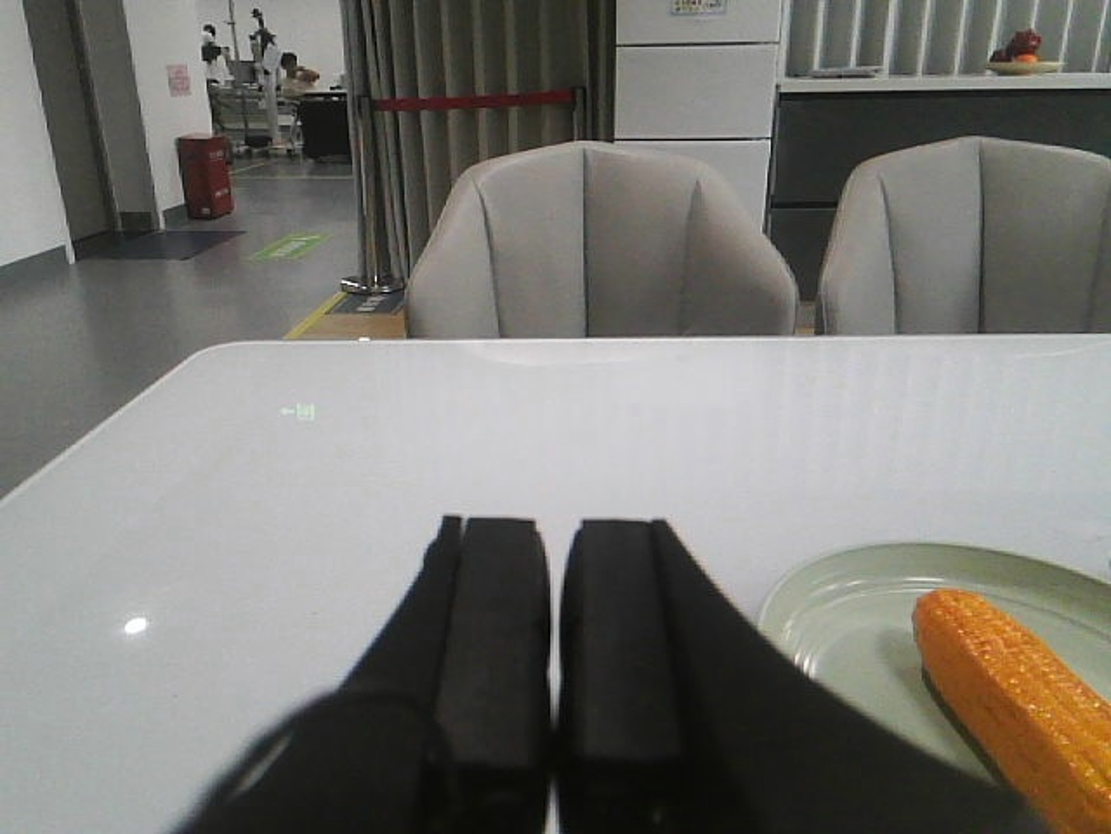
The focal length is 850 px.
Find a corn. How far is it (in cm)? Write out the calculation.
Location: (1032, 713)
Edges: (981, 745), (1067, 667)
Apparent span = √((1067 − 981)² + (745 − 667)²) = 116 px
Actual span ≈ 4.4 cm
Distance from the camera = focal length × actual span ÷ apparent span = 850 × 4.4 ÷ 116 = 32.2 cm
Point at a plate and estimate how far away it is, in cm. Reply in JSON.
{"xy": [839, 612], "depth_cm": 41.8}
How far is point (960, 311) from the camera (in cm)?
114.9
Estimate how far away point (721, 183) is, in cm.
112.7
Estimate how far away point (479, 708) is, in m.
0.078
